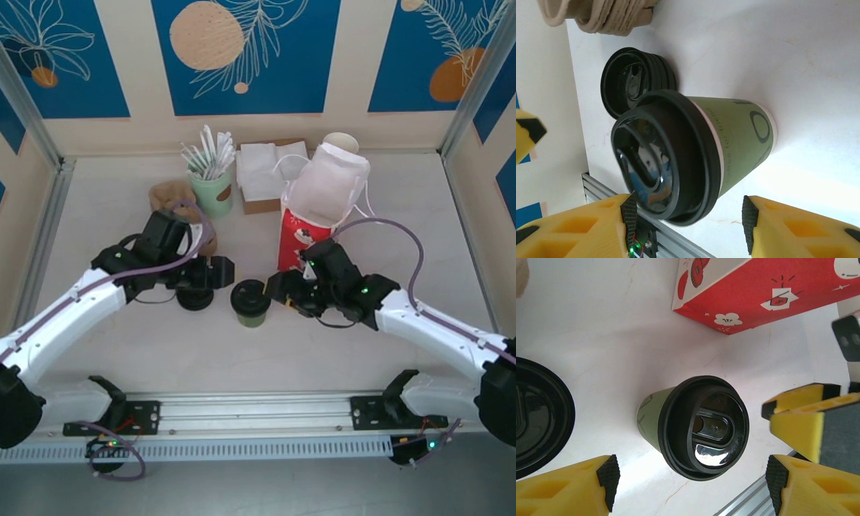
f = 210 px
| the lidded cup located at x=693, y=155 camera depth | 109 mm |
| the surface at x=822, y=38 vs the surface at x=657, y=103 depth delta | 29 mm |
| greater camera distance (the surface at x=692, y=181, the surface at x=660, y=250) | the surface at x=660, y=250 |
| the surface at x=757, y=178 depth estimate | 213 mm |
| depth reading for the surface at x=690, y=124 | 112 mm |
| estimated depth of the surface at x=747, y=217 | 89 mm |
